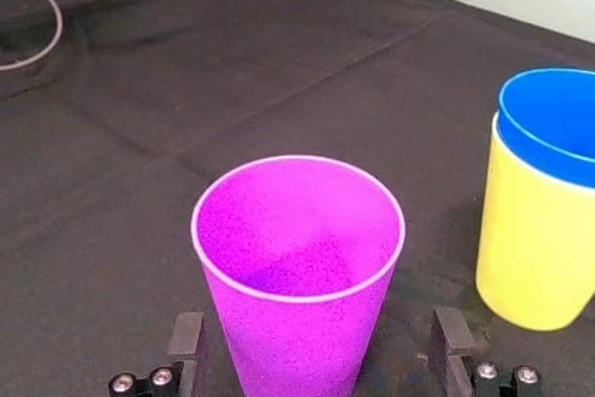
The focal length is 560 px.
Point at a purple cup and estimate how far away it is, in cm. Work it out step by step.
Position in the image: (298, 234)
Opposite edges: (274, 157), (352, 391)
Size in pixels = √((352 - 274)² + (391 - 157)²) = 247 px
True size ≈ 8.7 cm
Depth = focal length · true size / size in pixels = 560 · 8.7 / 247 = 19.7 cm
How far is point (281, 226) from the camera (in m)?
0.207
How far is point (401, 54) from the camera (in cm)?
44.1
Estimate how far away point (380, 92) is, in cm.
39.3
